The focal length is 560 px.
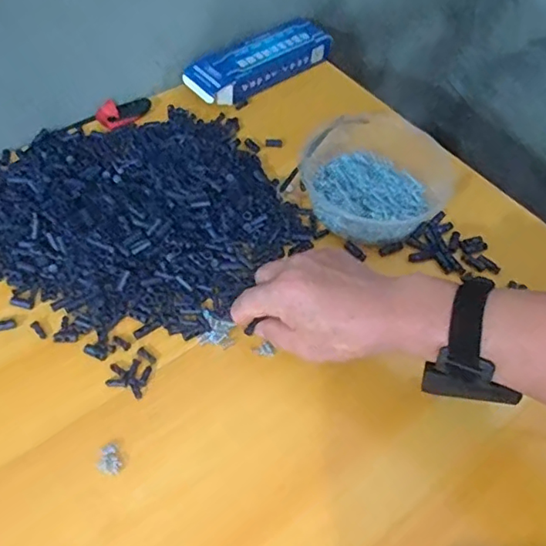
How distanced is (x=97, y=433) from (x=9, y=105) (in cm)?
34.2

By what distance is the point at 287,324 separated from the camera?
0.409 meters

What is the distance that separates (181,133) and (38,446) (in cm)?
32.6

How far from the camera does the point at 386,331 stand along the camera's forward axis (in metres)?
0.381

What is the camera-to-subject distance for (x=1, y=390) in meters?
0.425

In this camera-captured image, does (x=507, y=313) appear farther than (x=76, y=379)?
No

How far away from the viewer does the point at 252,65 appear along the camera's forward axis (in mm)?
634

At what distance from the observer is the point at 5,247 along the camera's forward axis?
19.06 inches

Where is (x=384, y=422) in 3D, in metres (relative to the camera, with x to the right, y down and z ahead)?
(0.086, 0.116, 0.430)

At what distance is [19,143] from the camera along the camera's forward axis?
56.9 cm

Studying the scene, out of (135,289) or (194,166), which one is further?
(194,166)

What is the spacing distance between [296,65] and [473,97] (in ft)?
1.470

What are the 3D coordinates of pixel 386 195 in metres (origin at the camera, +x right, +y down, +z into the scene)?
(0.110, -0.075, 0.541)

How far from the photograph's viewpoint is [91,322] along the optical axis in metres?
0.459

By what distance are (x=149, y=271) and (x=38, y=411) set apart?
138mm

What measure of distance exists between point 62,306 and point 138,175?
0.460 ft

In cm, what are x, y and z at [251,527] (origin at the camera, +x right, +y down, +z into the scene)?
(-1.4, 17.1, 37.7)

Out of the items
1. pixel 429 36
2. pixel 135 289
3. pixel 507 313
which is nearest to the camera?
pixel 507 313

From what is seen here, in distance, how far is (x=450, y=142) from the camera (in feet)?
3.452

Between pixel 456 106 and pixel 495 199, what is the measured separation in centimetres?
50.2

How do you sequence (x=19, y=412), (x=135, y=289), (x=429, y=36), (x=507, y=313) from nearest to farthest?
(x=507, y=313), (x=19, y=412), (x=135, y=289), (x=429, y=36)

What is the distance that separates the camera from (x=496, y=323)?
1.134 feet

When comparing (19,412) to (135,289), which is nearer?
(19,412)
